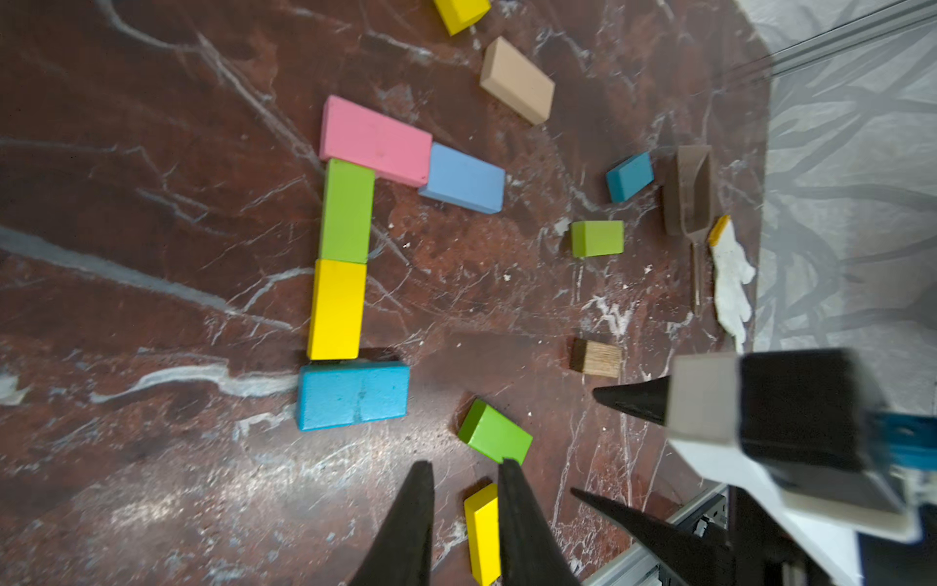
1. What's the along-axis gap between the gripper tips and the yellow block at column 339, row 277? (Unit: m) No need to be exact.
about 0.10 metres
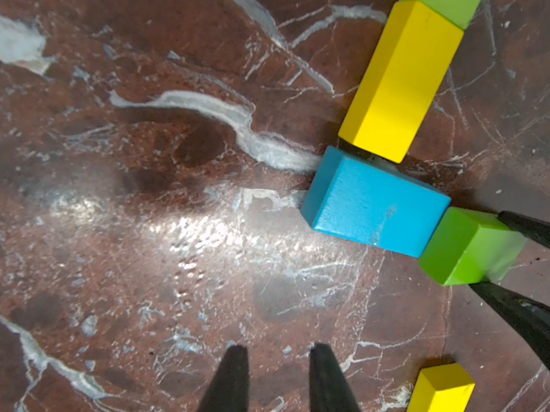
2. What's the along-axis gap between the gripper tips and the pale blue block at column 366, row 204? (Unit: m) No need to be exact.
about 0.05 metres
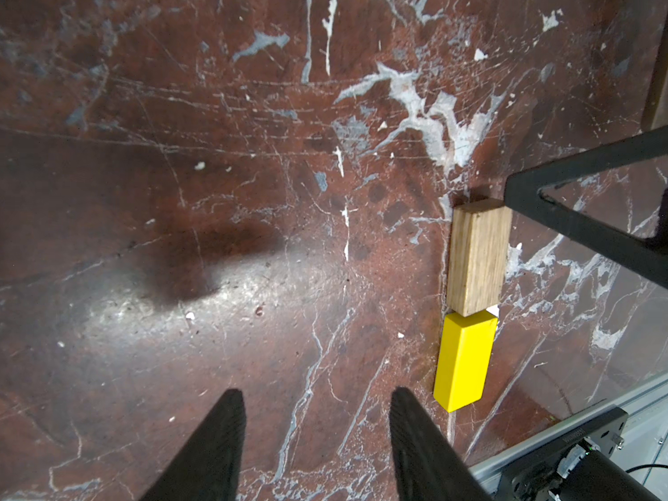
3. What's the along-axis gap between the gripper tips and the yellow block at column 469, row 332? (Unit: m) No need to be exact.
about 0.07 metres
